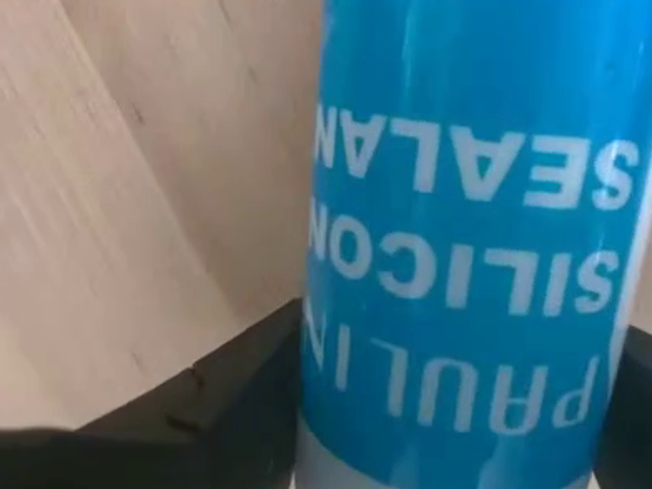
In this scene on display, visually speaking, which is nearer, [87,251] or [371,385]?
[371,385]

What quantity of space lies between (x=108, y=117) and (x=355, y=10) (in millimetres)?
63

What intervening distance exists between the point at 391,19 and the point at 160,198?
6.7 centimetres

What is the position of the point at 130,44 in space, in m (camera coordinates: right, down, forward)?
(-0.035, -0.036, 0.101)

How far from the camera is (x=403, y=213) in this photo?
6.1 centimetres

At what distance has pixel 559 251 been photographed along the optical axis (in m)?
0.059

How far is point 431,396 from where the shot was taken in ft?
0.214

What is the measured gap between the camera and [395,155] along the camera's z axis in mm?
60

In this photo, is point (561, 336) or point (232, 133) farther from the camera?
point (232, 133)

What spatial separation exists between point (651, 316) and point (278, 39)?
90 mm

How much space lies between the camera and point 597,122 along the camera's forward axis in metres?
0.055

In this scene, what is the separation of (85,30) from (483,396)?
3.64 inches

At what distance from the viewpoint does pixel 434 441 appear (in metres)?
0.066

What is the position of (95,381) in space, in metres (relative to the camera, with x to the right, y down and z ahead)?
(-0.049, 0.030, 0.123)

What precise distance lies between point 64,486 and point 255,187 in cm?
7.2

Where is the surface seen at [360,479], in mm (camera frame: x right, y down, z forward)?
(5, 31, 72)

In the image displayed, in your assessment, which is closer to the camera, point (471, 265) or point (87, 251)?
point (471, 265)

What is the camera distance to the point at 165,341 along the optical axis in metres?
0.118

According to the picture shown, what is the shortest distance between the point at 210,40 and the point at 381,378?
0.068m

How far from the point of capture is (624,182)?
0.058m

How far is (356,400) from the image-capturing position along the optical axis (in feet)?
0.230
